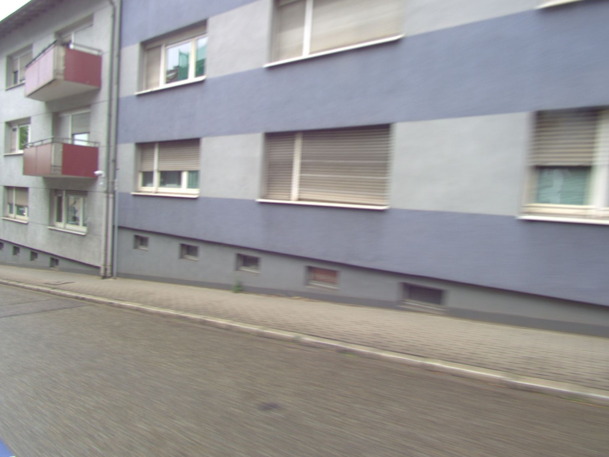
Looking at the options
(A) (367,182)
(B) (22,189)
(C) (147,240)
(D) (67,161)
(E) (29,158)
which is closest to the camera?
(A) (367,182)

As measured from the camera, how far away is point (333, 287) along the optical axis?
7.64 metres

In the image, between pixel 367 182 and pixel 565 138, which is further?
pixel 367 182

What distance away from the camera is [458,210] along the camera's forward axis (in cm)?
612

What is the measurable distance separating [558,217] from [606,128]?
4.09 feet

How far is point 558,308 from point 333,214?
371cm

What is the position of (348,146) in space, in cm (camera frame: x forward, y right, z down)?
(746, 82, -150)

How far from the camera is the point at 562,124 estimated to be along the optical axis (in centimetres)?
552

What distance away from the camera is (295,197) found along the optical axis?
810cm

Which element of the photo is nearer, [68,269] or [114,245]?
[114,245]

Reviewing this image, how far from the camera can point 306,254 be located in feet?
25.4

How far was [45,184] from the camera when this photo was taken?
14624mm

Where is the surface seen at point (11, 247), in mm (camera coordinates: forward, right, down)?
(16880, -12879, 837)

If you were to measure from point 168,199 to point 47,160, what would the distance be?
184 inches

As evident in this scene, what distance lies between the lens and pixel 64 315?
11.6 metres

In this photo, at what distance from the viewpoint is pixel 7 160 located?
1689cm

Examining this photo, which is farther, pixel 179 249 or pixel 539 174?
pixel 179 249

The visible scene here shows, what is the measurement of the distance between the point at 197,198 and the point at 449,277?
6.14 meters

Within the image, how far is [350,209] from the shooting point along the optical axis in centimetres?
719

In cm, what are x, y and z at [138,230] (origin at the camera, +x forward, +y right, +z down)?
(1109, -475, 5)

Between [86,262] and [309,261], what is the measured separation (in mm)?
8820

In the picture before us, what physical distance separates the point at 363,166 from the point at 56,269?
12933 mm

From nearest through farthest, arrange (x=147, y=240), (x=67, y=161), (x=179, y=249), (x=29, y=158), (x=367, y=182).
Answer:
1. (x=367, y=182)
2. (x=179, y=249)
3. (x=147, y=240)
4. (x=67, y=161)
5. (x=29, y=158)
